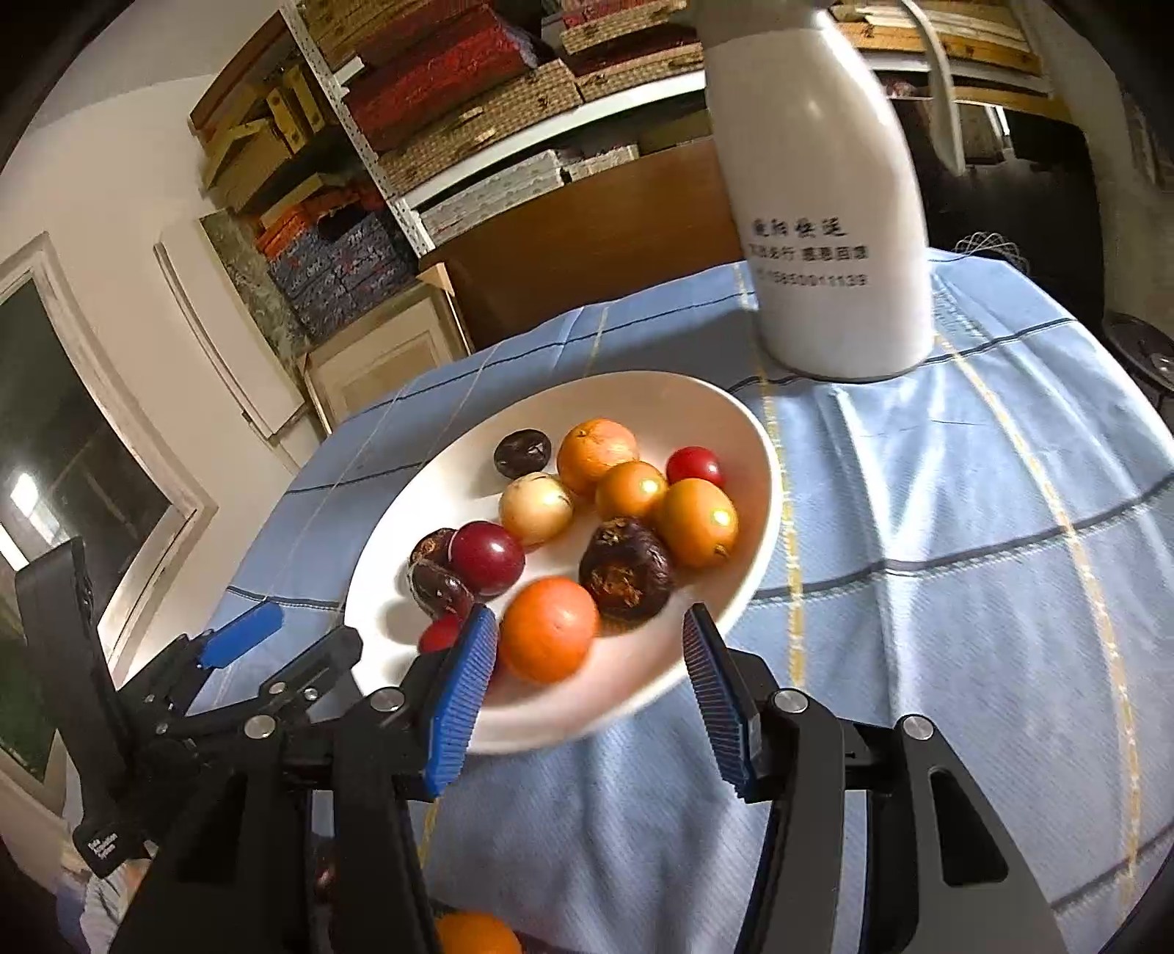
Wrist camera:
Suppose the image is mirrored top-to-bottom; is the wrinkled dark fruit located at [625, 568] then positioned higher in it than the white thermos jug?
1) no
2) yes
2
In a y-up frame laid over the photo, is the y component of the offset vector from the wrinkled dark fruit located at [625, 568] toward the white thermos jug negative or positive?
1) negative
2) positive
2
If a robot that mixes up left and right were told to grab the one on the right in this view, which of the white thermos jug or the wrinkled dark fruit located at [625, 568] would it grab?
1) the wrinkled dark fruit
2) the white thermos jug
1
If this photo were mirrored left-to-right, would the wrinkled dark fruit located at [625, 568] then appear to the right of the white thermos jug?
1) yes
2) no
1
